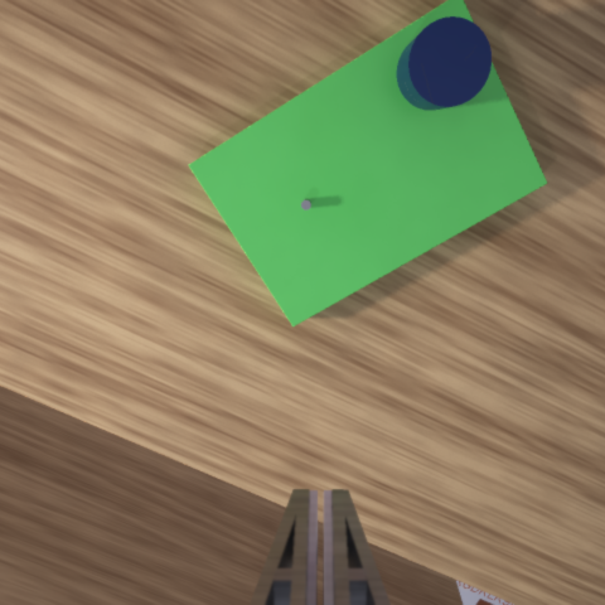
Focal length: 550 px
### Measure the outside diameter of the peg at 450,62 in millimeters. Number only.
37

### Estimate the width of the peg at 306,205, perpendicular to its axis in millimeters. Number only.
5

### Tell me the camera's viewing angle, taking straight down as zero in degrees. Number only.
17

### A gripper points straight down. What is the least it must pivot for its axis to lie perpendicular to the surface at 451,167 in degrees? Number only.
0

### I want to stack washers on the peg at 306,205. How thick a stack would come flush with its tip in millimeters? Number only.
8

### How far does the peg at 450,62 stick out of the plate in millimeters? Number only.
41

